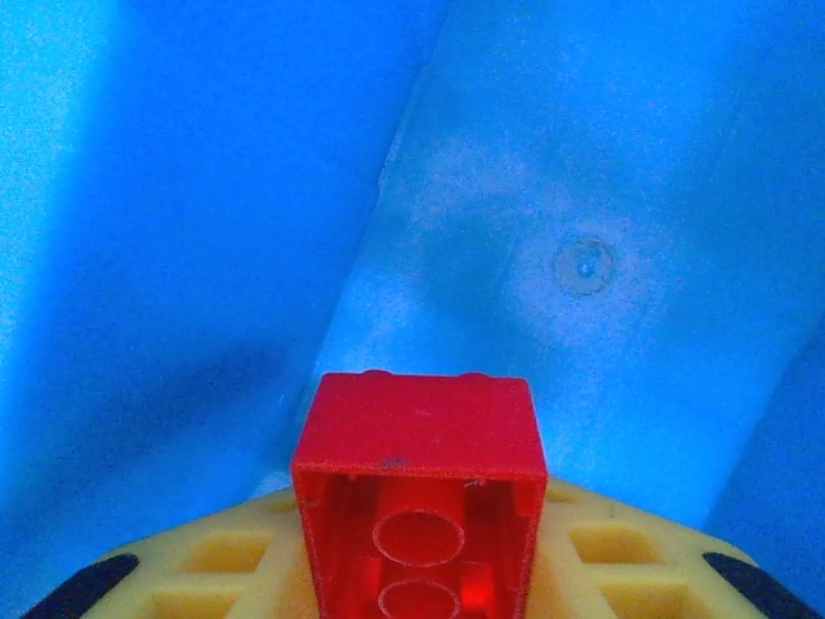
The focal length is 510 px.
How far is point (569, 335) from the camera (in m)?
0.144
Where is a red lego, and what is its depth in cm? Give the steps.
Position in the image: (419, 471)
Edges: (297, 494), (543, 494)
Size in the image = 543 - 297 = 246 px
Actual size ≈ 3.0 cm
Depth = focal length × actual size / size in the image = 510 × 3.0 / 246 = 6.2 cm
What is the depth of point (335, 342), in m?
0.151
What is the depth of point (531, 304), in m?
0.144
